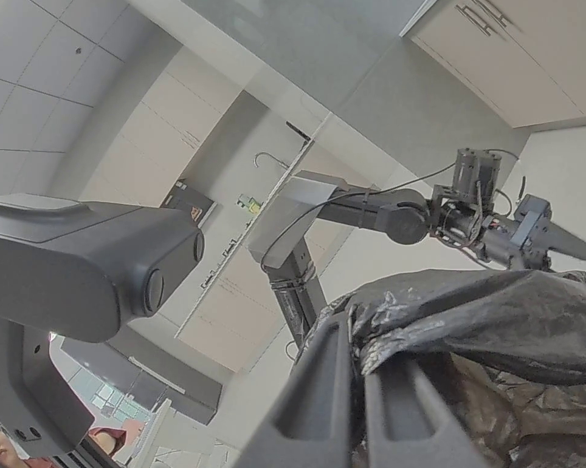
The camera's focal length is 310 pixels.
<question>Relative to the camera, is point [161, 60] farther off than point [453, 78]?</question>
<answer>Yes.</answer>
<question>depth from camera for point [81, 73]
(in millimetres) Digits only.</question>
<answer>2280</answer>
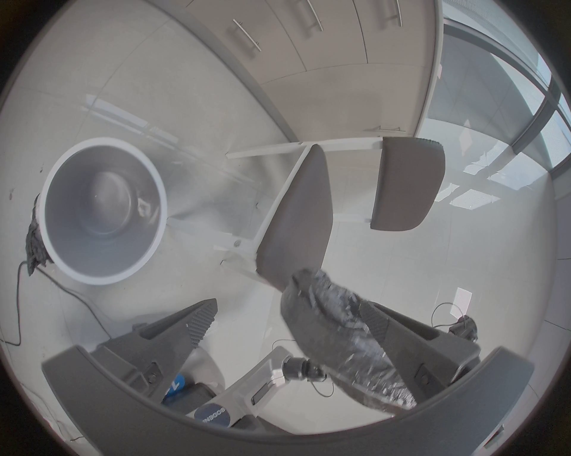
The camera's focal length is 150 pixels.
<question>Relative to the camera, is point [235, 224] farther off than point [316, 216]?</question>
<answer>Yes.</answer>
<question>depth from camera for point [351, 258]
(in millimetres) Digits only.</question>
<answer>994</answer>
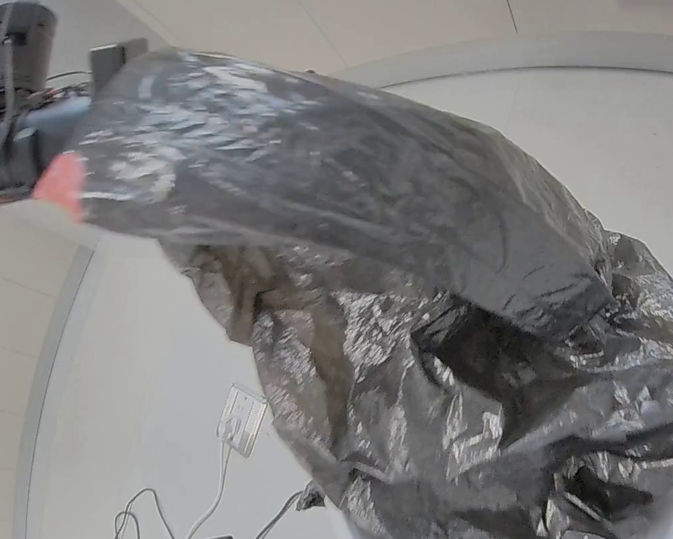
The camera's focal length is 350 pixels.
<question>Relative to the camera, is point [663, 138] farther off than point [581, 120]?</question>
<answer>No.</answer>
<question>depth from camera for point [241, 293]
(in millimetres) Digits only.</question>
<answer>175</answer>
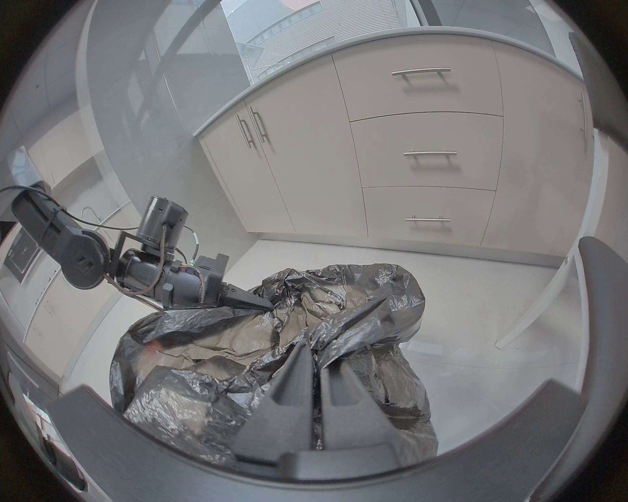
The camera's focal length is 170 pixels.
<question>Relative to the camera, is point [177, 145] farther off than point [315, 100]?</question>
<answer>Yes.</answer>
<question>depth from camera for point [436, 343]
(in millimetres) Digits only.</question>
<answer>401</answer>
